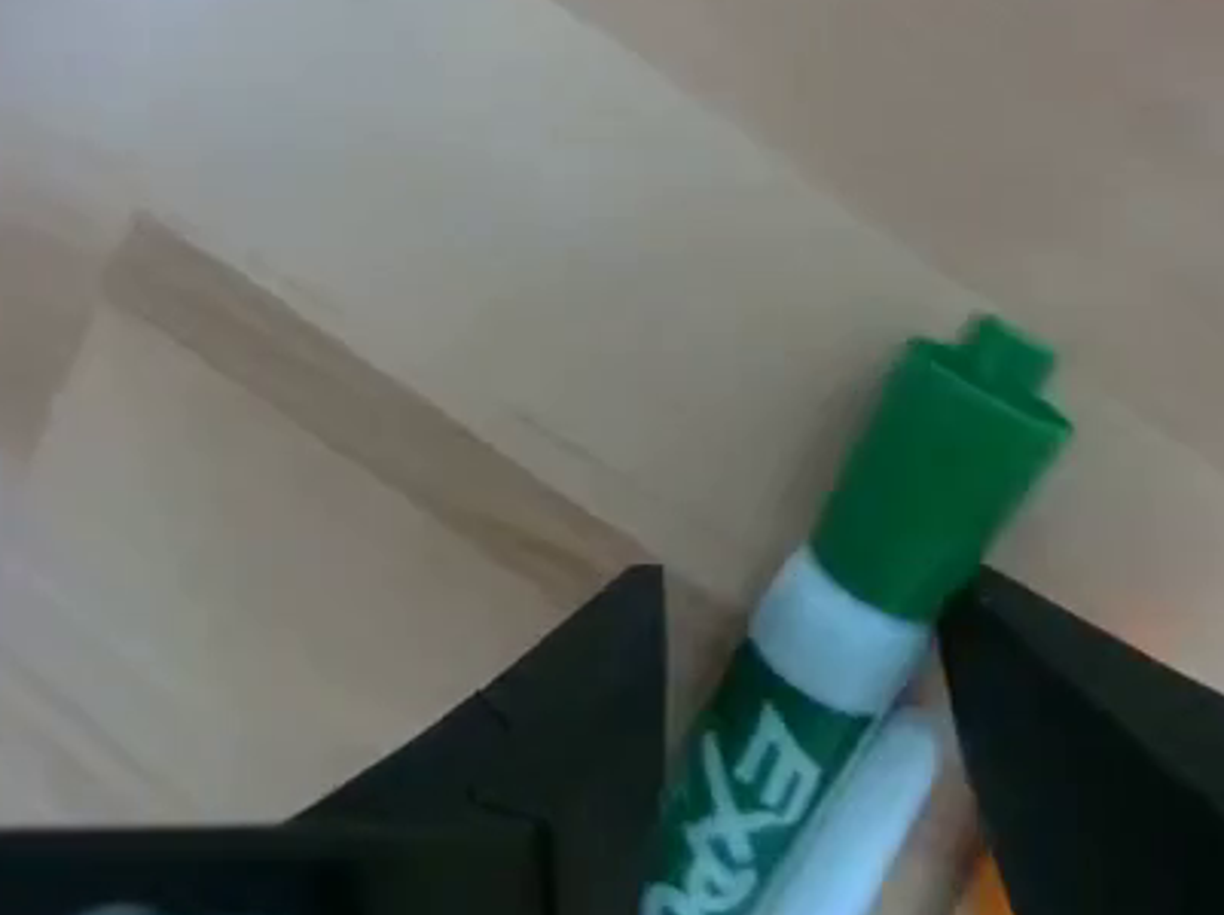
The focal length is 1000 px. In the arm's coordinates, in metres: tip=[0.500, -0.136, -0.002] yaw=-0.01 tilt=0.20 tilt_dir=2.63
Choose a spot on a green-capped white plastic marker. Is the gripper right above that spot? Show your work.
Green-capped white plastic marker: at (963, 437)
Going straight down, the gripper lands at: (825, 623)
Error right in the image ≈ 0.013 m
Error up in the image ≈ 0.024 m
Image right, in the arm's axes = (cos(yaw), sin(yaw)) = (cos(-0.01), sin(-0.01)) = (1.000, -0.010)
Image up, in the arm's axes = (-sin(yaw), cos(yaw)) = (0.010, 1.000)
Move = error right × image right + error up × image up = 0.013 × (1.000, -0.010) + 0.024 × (0.010, 1.000) = (0.013, 0.024) m
Target = tip + move = (0.500, -0.136) + (0.013, 0.024) = (0.513, -0.112) m
Length of the move = √(0.013² + 0.024²) = 0.027 m
Lined up (within 0.02 m)? 0.027 ≥ 0.02, so no
